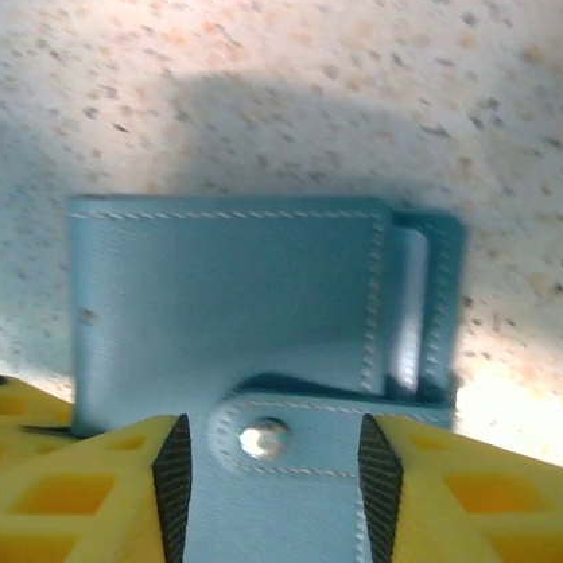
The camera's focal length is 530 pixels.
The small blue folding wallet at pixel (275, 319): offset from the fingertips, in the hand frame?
0 centimeters right, 1 centimeter up, 2 centimeters forward
